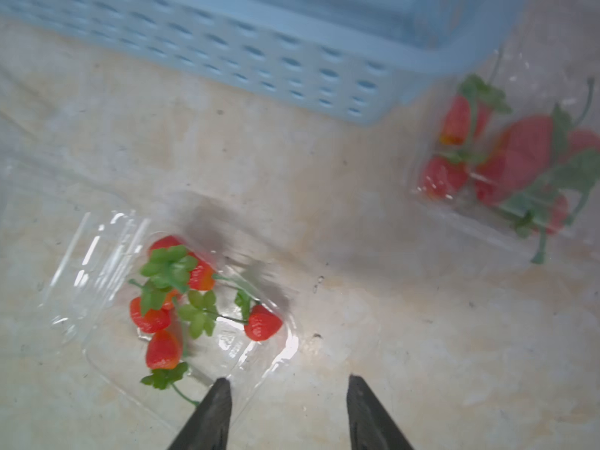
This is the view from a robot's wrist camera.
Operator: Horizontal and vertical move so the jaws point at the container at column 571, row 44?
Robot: right by 5 inches, up by 4 inches
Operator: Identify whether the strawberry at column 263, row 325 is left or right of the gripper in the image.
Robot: left
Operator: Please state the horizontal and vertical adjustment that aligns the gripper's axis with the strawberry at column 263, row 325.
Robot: left by 1 inch, down by 1 inch
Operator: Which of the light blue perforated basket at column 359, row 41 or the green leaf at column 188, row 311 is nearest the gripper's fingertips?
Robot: the green leaf
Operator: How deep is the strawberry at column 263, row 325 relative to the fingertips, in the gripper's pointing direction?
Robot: 2 inches
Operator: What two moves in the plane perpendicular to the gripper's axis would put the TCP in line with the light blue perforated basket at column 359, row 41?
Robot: right by 1 inch, up by 4 inches
